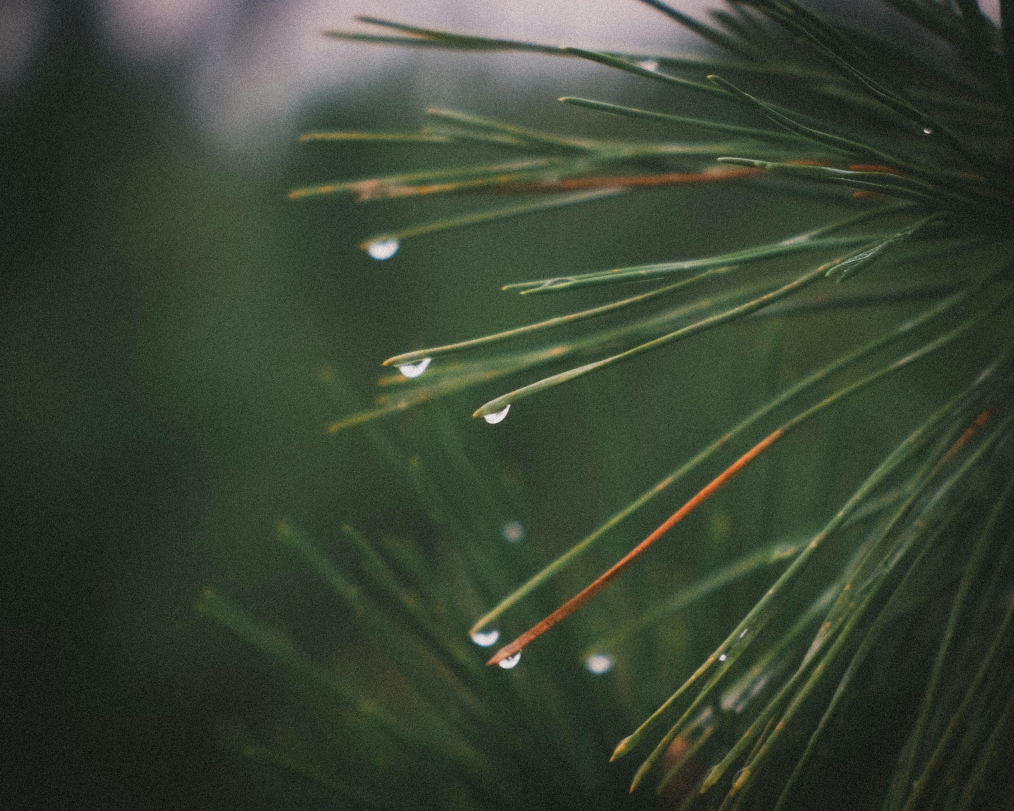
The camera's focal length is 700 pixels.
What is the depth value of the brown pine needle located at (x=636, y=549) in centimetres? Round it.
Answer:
about 7 cm
